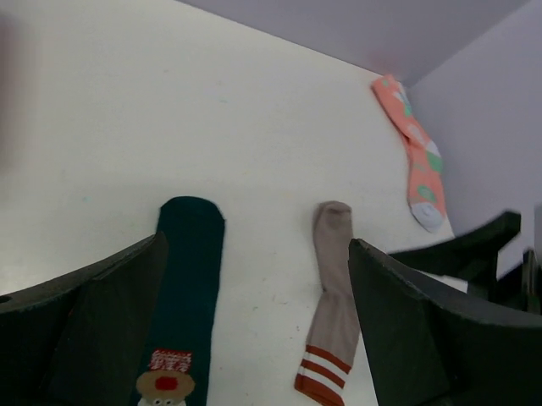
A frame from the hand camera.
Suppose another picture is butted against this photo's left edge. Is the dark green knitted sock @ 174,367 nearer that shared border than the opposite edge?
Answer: yes
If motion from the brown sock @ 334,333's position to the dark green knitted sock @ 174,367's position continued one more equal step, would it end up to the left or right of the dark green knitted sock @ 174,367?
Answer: left
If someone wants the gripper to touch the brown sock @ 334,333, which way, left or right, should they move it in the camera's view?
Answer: right
